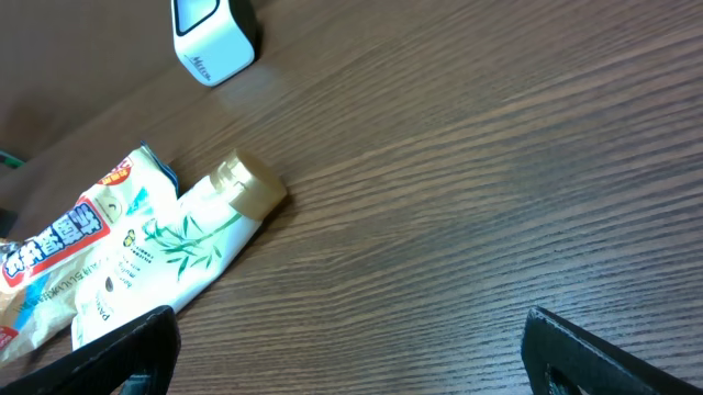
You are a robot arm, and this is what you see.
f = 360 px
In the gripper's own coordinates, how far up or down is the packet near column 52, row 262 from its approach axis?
Down by 10.4 cm.
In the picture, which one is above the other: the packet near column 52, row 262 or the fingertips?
The packet near column 52, row 262.
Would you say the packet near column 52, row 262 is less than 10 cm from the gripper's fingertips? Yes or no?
No.
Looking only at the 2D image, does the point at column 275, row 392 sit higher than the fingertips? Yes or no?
No.
